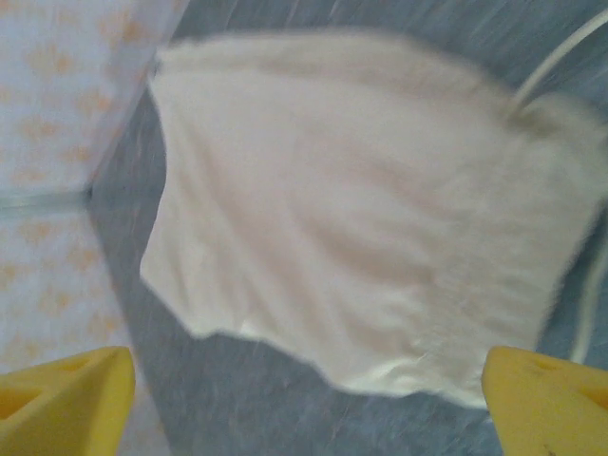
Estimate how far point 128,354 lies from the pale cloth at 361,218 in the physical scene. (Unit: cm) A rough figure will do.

17

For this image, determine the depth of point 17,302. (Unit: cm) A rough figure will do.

63

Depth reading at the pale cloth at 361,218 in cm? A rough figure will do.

24

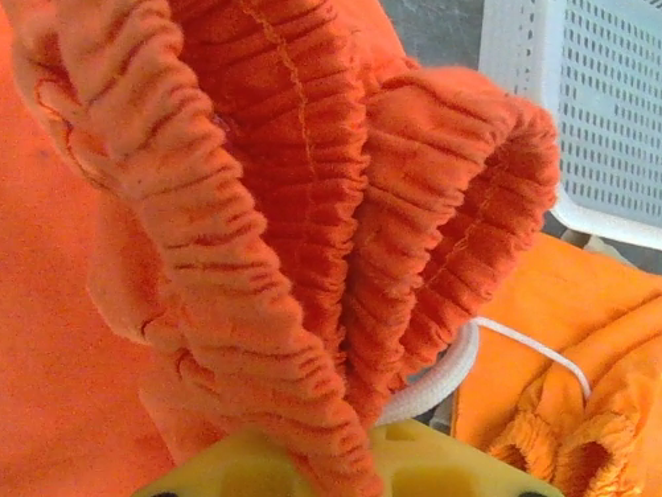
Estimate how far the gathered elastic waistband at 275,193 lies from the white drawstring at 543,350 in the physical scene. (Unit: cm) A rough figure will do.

32

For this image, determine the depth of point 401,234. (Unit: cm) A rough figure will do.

7

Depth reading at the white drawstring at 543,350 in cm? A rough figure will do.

35

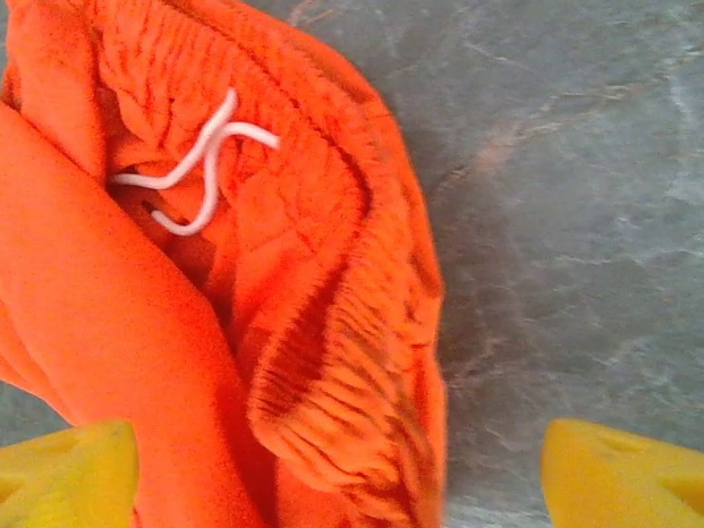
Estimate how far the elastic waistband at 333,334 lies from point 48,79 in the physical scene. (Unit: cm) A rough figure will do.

20

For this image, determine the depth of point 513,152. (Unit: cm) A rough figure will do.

19

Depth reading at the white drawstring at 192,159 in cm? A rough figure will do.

21

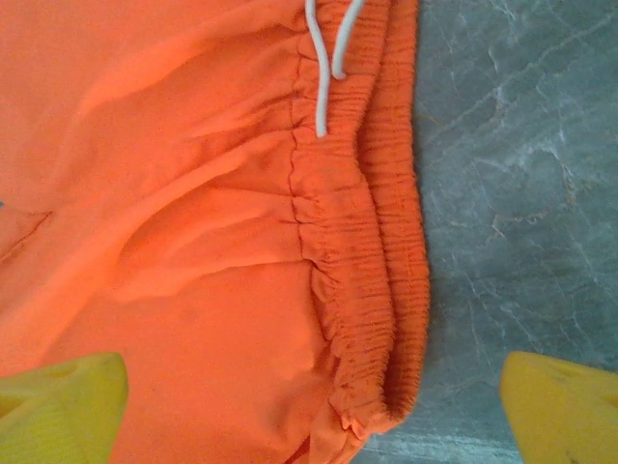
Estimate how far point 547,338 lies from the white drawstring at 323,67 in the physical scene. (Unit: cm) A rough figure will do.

16

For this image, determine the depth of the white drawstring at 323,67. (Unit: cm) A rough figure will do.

18

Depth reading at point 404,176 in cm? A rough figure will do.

19

